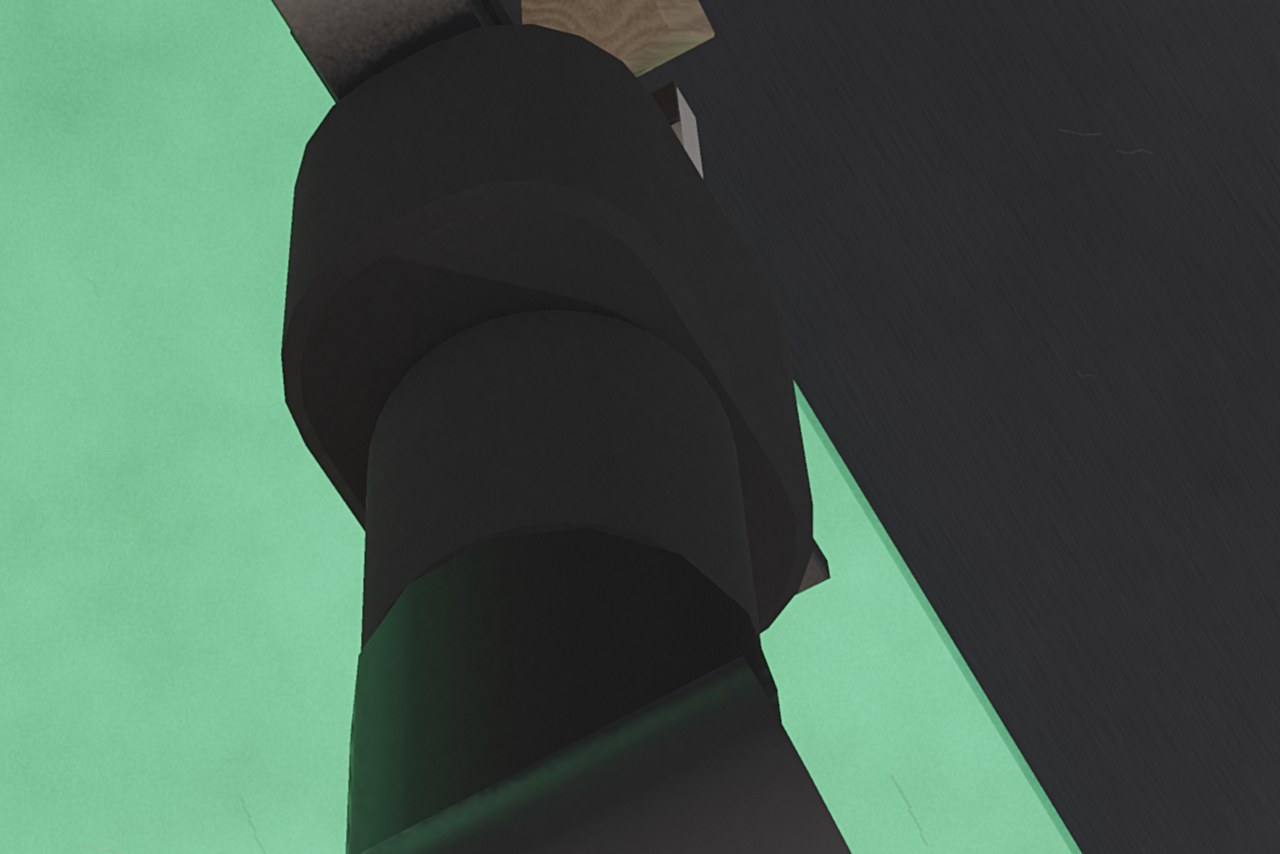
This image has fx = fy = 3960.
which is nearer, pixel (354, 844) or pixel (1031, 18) pixel (354, 844)
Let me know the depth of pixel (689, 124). approx. 640 millimetres
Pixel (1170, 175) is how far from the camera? approx. 1707 millimetres
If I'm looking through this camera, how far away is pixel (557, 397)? approx. 464 millimetres
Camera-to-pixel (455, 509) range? approx. 448 millimetres
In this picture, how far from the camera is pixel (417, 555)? approx. 446 millimetres
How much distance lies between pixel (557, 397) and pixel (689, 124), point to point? approx. 182 millimetres
